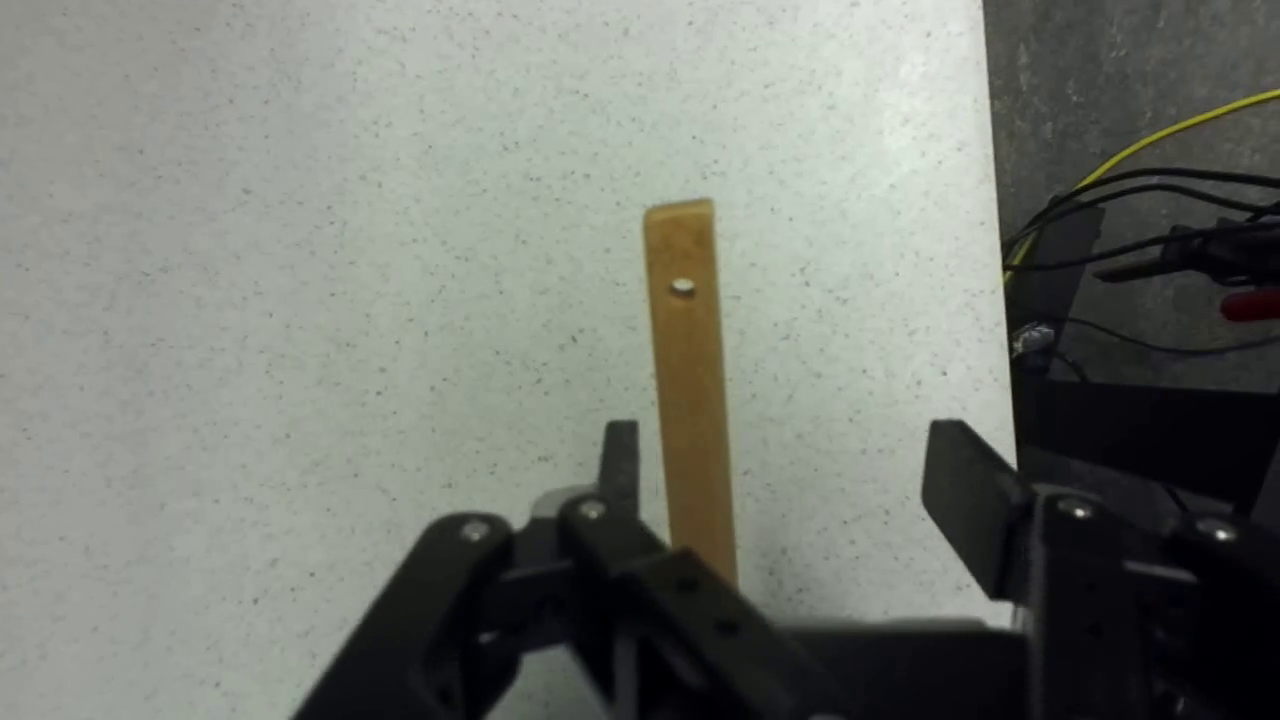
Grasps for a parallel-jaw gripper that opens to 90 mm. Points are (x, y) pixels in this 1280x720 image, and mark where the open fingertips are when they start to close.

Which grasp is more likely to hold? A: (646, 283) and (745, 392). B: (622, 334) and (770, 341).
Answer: B

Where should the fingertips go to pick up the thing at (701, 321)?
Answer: [[618, 387], [779, 383]]

